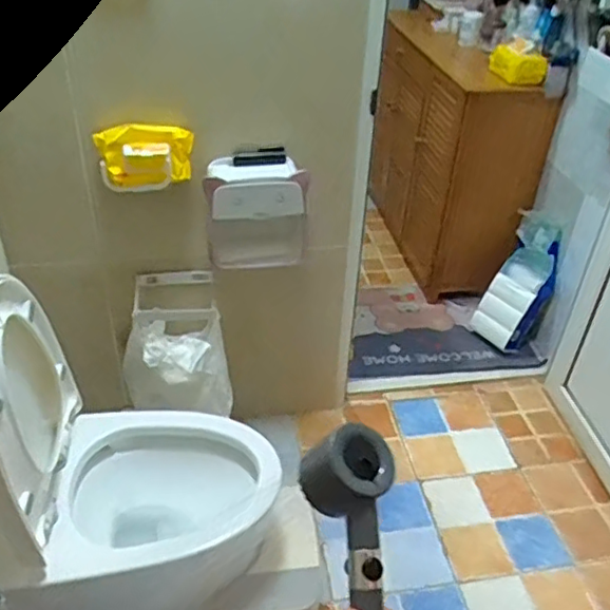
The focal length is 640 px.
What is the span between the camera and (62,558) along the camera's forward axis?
42.63 inches

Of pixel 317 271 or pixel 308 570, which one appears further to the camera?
pixel 317 271

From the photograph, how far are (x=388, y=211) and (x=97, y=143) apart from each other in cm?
136.5

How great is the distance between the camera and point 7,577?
1052 mm

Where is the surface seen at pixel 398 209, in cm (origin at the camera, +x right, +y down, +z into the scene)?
(33.9, -34.7, 234.1)

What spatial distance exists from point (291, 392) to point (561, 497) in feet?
2.407

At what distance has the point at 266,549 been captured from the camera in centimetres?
129.7

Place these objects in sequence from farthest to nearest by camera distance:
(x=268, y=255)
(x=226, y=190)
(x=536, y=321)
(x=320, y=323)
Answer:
(x=536, y=321)
(x=320, y=323)
(x=268, y=255)
(x=226, y=190)

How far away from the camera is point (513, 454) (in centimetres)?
173.5

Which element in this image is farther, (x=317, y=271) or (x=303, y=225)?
(x=317, y=271)

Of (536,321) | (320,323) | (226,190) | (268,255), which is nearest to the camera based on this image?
(226,190)

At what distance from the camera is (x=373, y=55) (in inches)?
51.29

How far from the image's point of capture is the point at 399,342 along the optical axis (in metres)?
2.047

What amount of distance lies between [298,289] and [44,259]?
0.591 metres

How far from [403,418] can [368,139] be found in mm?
790

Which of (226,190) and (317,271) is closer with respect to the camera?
(226,190)

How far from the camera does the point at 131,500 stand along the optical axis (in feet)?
4.356

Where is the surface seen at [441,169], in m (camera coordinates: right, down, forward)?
(0.419, -0.416, 1.979)

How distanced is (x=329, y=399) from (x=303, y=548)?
1.732 ft

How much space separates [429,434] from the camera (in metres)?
1.772

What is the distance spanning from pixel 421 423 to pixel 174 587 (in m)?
0.809

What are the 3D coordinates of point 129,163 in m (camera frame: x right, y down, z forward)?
(-0.344, -0.278, 1.264)

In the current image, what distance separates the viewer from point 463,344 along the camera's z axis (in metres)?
2.015
